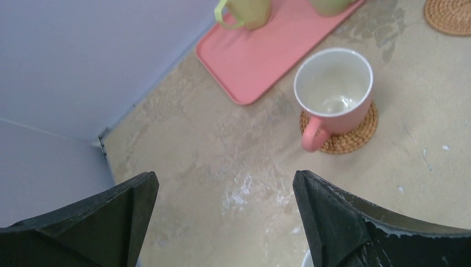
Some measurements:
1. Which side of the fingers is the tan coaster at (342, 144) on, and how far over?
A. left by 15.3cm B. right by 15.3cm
B
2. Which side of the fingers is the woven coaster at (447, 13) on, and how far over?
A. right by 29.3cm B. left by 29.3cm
A
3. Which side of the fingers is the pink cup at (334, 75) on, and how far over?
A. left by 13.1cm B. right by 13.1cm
B
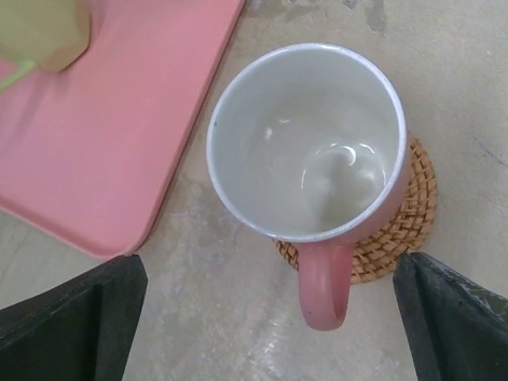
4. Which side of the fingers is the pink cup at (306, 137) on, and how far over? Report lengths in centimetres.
Right by 1.4cm.
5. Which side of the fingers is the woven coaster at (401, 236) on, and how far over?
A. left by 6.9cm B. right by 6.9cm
B
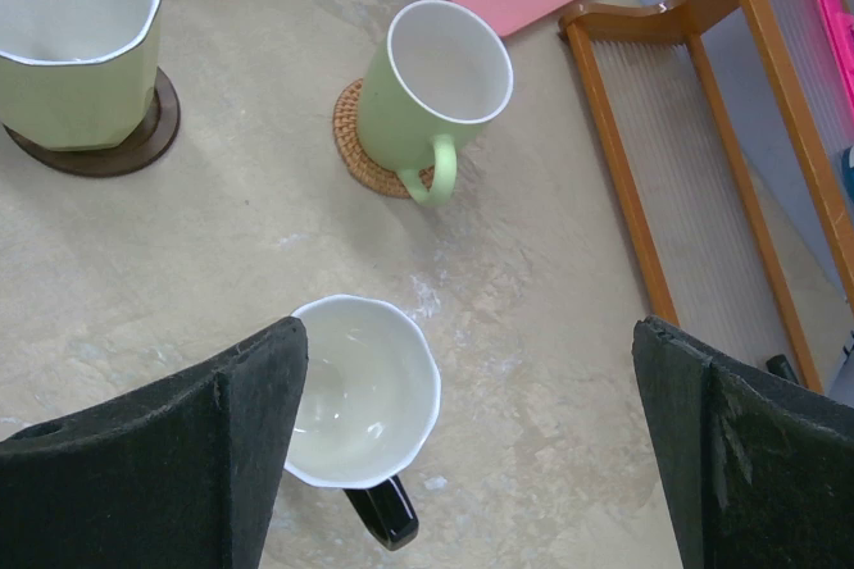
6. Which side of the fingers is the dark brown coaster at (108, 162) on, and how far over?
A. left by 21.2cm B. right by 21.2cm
A
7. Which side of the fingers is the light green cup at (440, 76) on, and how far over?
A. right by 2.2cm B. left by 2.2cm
B
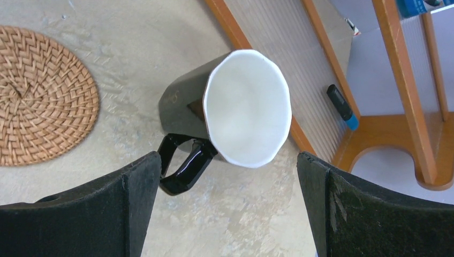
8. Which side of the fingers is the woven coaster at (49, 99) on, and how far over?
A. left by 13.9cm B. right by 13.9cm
A
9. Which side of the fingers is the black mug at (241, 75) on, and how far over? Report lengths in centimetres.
Right by 1.0cm.
